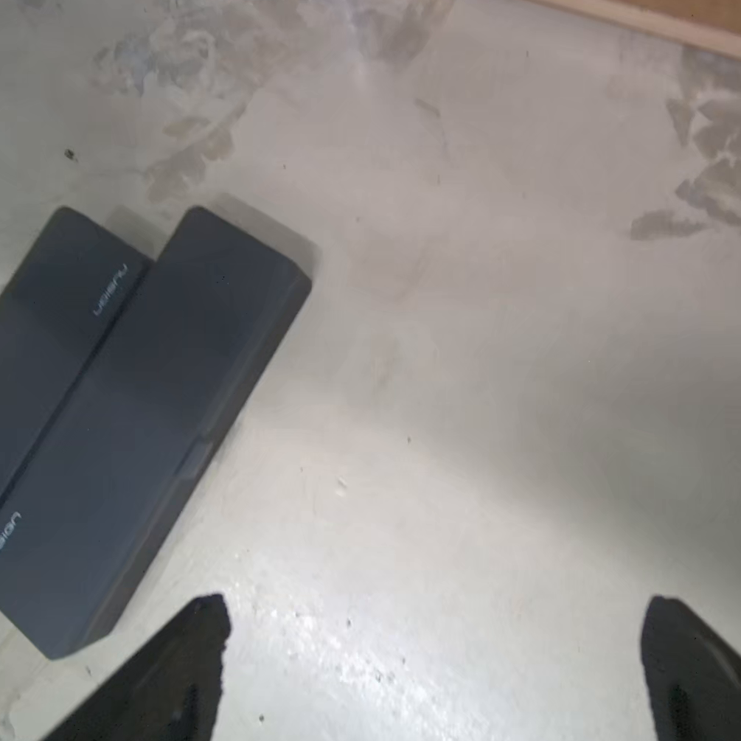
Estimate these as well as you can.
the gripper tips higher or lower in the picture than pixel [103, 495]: Lower
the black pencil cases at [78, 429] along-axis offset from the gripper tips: 134 millimetres
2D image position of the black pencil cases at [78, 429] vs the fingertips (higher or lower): Higher
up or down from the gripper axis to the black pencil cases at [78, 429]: Down
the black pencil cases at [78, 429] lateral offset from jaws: Left 172 millimetres
